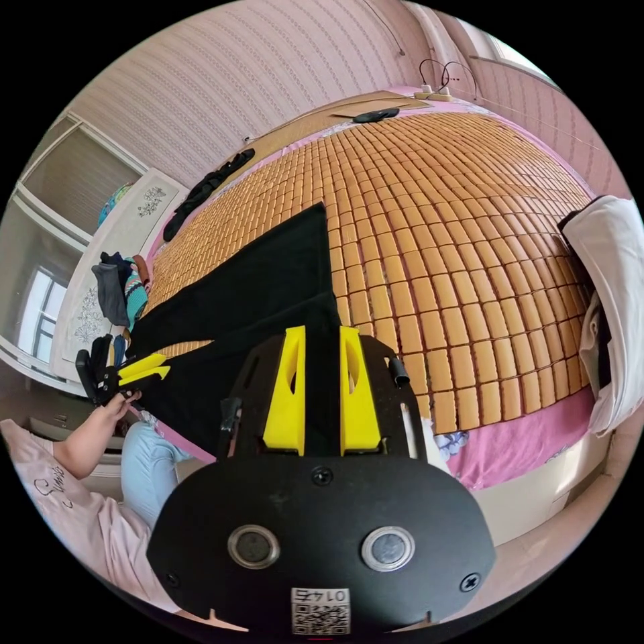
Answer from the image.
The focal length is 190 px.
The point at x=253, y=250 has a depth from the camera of 30.5 centimeters.
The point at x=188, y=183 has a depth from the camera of 109.6 centimeters.
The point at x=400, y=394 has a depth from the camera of 7.3 centimeters.
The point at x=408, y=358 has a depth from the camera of 15.4 centimeters.
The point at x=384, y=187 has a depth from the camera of 23.0 centimeters.
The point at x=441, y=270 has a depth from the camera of 16.2 centimeters.
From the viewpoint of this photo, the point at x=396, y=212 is 20.5 centimeters away.
